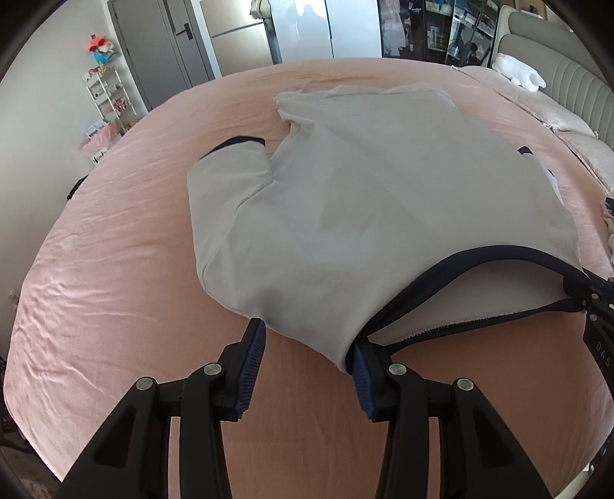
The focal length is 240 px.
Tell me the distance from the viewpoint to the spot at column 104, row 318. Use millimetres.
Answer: about 154 mm
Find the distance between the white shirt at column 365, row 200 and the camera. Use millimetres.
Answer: about 165 mm
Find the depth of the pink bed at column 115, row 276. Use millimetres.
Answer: about 180 mm
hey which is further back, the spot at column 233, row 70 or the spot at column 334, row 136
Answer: the spot at column 233, row 70
